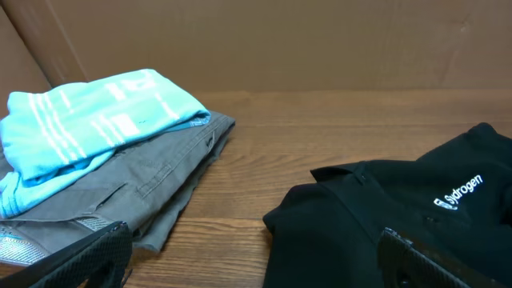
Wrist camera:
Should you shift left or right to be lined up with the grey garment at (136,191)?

left

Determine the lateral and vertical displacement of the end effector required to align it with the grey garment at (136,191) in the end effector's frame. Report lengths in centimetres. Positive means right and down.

(-11.2, 7.4)

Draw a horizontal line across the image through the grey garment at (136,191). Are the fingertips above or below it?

below

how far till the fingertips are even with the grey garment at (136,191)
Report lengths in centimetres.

12.7

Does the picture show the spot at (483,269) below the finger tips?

yes

